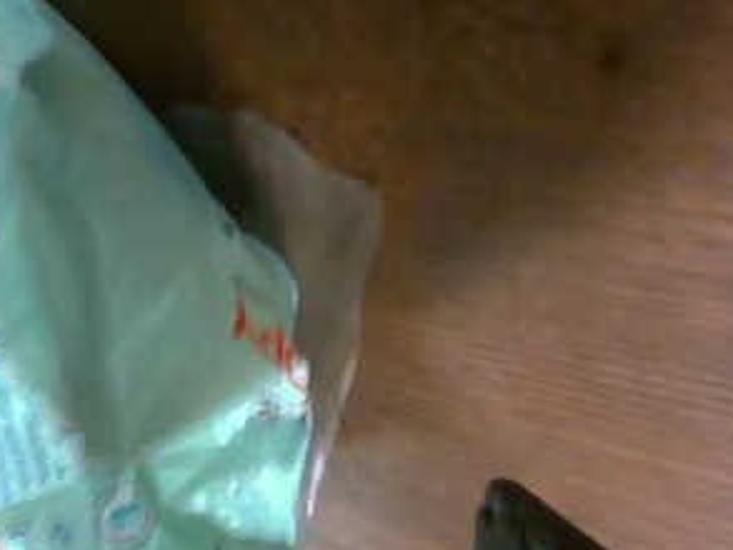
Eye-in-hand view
> Looking at this photo, is the spot at (634, 228) farther from the camera than the spot at (419, 336)? Yes or no?
No
> Tell me the distance from the camera to the spot at (684, 341). Answer in cm. Round it.
11 centimeters
> Determine whether the spot at (706, 176) is positioned at a distance of less than 17 centimeters from the camera. Yes or no?
Yes
> Estimate, in the real 3D scene, the distance from the spot at (716, 436) to the spot at (419, 336). Answer in cm. Round it.
4 centimeters
